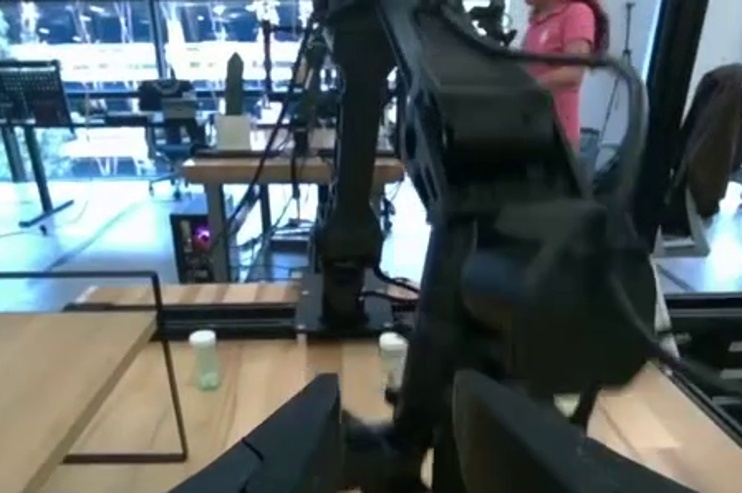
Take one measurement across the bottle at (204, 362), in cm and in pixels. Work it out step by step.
True size: about 6.6 cm
Endpoints: (201, 331), (208, 389)
Apparent size = sqrt((208 - 201)^2 + (389 - 331)^2) = 58 px
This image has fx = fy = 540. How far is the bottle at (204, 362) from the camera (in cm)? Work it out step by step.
Depth = focal length * true size / apparent size = 540 * 6.6 / 58 = 61.4 cm
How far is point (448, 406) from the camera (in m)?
0.287
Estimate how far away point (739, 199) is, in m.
3.765
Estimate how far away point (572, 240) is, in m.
0.202
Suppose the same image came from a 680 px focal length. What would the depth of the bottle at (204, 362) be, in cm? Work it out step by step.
Depth = focal length * true size / apparent size = 680 * 6.6 / 58 = 77.4 cm
